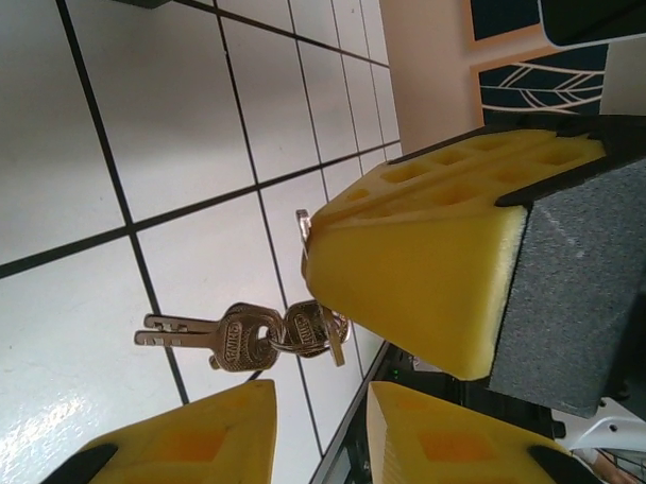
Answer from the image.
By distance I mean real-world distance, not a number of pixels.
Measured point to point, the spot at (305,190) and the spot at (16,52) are 7.9 inches apart.
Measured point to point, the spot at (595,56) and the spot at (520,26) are 4.1 inches apart.
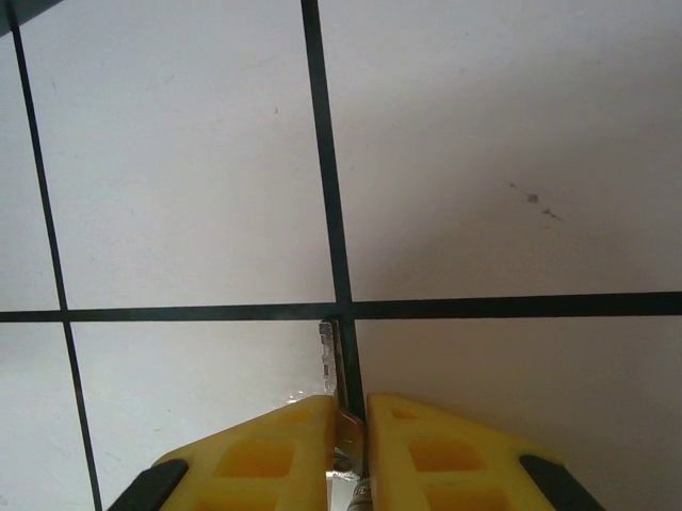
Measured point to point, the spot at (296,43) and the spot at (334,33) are 0.3 inches apart.
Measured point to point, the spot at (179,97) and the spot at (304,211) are 1.8 inches apart.
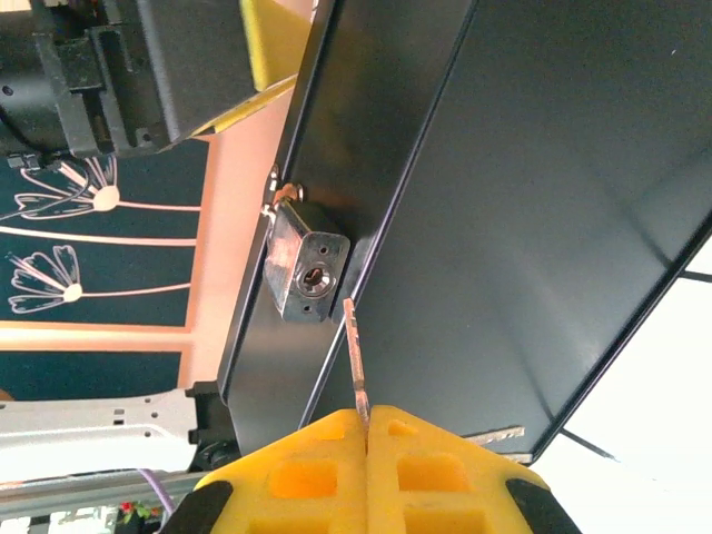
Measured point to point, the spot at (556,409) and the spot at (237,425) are 6.9 inches apart.
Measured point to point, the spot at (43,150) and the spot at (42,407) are 10.8 inches apart.
